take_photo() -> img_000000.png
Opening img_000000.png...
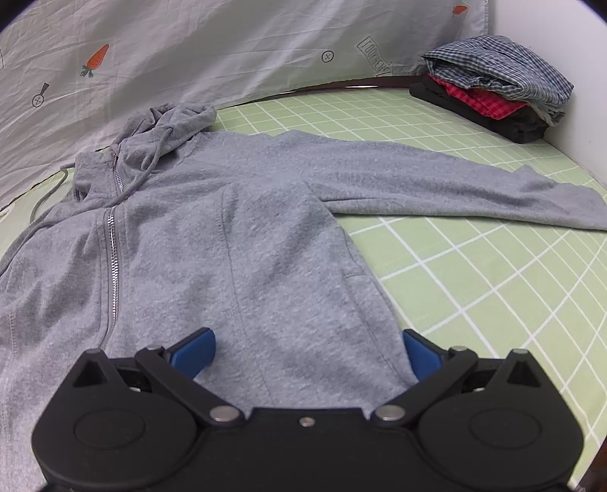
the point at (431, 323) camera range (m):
0.160
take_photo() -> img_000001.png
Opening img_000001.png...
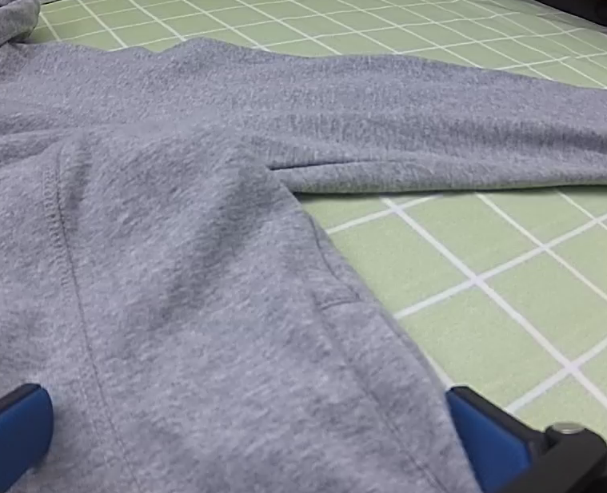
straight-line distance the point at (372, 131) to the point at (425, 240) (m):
0.072
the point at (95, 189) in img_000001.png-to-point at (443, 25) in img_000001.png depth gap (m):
0.235
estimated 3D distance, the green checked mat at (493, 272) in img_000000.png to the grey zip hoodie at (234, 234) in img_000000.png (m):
0.197
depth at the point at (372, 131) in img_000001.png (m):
0.268
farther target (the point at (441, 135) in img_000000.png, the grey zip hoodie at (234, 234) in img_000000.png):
point at (441, 135) in img_000000.png
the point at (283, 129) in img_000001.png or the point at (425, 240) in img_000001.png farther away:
point at (283, 129) in img_000001.png
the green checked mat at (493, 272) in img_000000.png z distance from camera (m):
0.185
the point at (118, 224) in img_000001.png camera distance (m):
0.192
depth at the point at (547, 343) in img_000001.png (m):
0.179
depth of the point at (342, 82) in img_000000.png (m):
0.528
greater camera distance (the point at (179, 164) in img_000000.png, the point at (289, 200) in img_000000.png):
point at (179, 164) in img_000000.png
